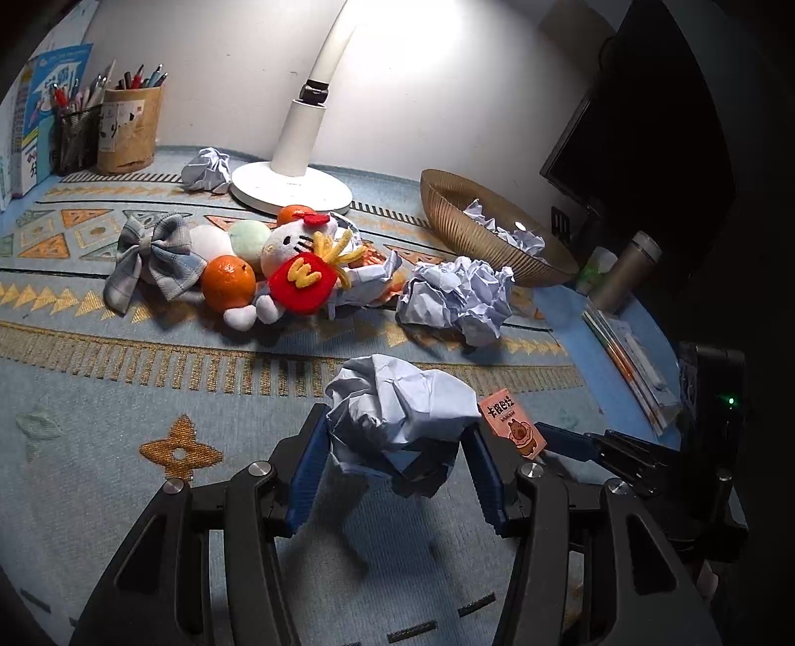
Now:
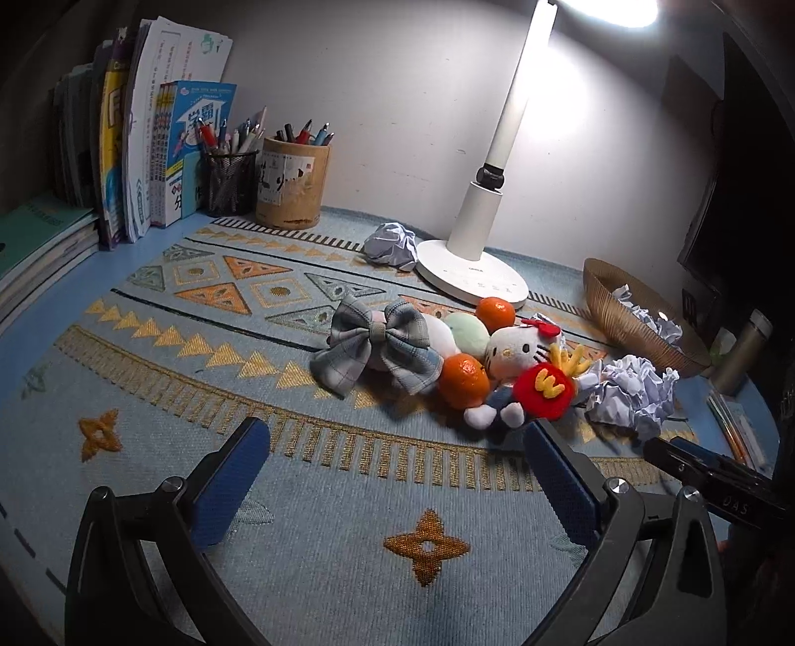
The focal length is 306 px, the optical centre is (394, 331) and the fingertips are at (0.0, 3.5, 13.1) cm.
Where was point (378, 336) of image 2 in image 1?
[146, 249]
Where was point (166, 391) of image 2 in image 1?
[4, 340]
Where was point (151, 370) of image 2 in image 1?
out of view
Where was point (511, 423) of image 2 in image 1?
[264, 319]
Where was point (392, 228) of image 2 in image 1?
[205, 153]
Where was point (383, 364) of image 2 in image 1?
[151, 276]
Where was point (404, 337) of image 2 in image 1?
[166, 246]
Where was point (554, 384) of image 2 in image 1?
[308, 272]
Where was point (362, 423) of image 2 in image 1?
[135, 336]
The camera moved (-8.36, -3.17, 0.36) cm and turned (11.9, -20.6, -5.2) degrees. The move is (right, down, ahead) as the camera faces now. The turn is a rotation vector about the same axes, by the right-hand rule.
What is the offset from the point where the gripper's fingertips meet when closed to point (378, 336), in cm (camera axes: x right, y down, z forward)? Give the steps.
Same point in image 1: (146, 249)
Lens distortion: too large to triangulate
Depth ≈ 19.4 cm
Right of the camera = (x − centre x) × depth ÷ focal length = (378 − 394) × 19.4 ÷ 306 = -1.0 cm
Down from the camera = (y − centre y) × depth ÷ focal length = (336 − 331) × 19.4 ÷ 306 = 0.3 cm
Offset = (right, down, depth) − fingertips = (-1.0, 0.3, 19.4) − (0.0, 3.5, 13.1) = (-1.0, -3.2, 6.3) cm
Between the fingers? no
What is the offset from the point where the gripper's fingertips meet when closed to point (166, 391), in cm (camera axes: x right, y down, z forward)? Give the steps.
Same point in image 1: (4, 340)
Lens distortion: too large to triangulate
Depth ≈ 15.4 cm
Right of the camera ≈ -14.7 cm
Down from the camera ≈ 3.8 cm
Offset = (right, down, depth) − fingertips = (-14.7, 3.8, 15.4) − (0.0, 3.5, 13.1) = (-14.7, 0.3, 2.3) cm
Between the fingers? no
